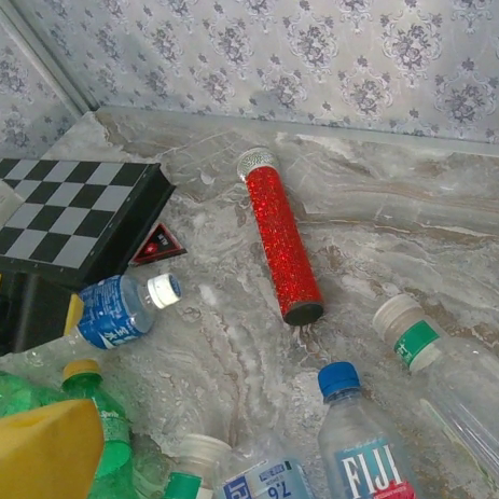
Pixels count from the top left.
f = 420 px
Operator: A curtain drawn across the picture starting from the right side would cover which first, the blue cap located at 338,376 or the white cap located at 164,286?
Robot: the blue cap
Operator: Suppose this picture is shown in a mirrored, selfie-style preview. Does the blue cap located at 338,376 appear on the right or left side of the white cap located at 164,286?
Robot: left
Operator: If a printer prints this photo starting from its top edge, which of the blue cap located at 338,376 or the white cap located at 164,286 gets printed first?
Robot: the white cap
Operator: Does a band rising from the image's bottom edge touch the white cap located at 164,286 before it touches the blue cap located at 338,376?
Robot: no
